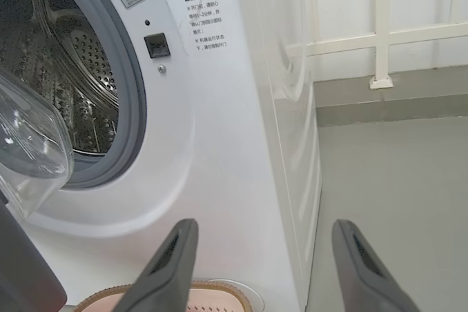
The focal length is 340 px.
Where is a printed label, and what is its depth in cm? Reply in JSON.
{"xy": [203, 4], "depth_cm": 29.4}
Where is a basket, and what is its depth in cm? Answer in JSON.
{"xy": [218, 308], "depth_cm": 50.6}
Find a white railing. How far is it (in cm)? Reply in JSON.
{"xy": [461, 28], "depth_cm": 102.8}
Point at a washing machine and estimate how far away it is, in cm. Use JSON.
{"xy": [139, 18], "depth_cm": 33.2}
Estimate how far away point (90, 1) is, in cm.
32.9
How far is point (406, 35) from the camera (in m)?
1.05
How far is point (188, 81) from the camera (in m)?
0.36
